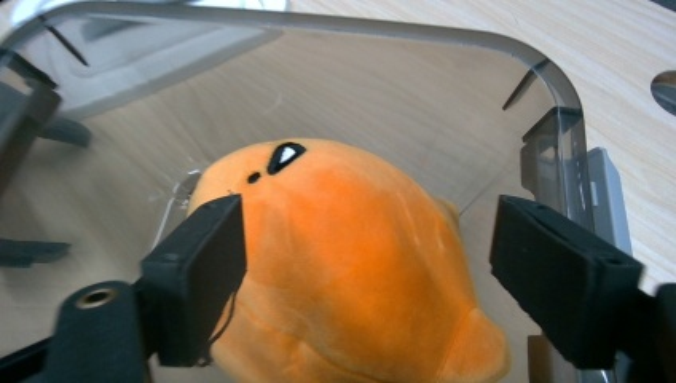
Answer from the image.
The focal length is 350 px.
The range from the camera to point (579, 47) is 30 centimeters.
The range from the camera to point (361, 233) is 12 centimeters.
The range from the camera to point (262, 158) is 15 centimeters.
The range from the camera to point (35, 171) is 28 centimeters.
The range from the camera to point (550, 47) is 30 centimeters.
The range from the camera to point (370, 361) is 11 centimeters.
